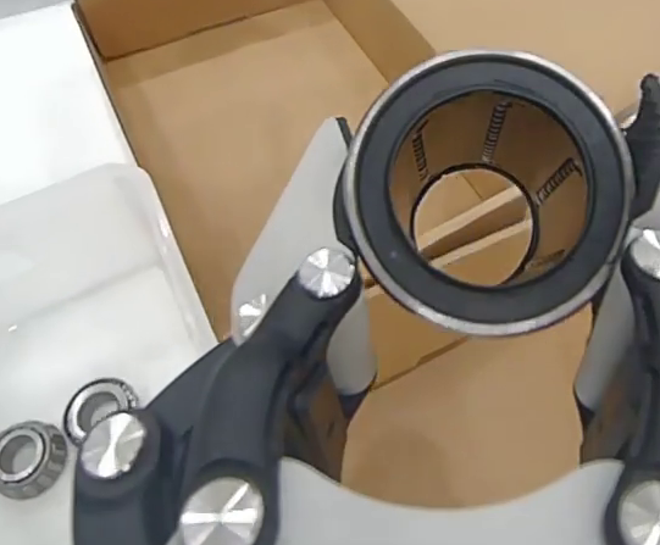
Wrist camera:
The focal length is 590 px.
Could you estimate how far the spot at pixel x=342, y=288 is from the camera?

About 0.091 m.

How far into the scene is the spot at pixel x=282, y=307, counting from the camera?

About 0.091 m.

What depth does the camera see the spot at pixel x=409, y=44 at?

About 0.431 m.

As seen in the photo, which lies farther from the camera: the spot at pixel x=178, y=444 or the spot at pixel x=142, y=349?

The spot at pixel x=142, y=349.

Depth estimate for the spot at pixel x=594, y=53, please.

About 0.371 m.

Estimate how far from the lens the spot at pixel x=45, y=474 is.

About 0.367 m.

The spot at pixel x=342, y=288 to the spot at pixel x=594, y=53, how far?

About 0.367 m.

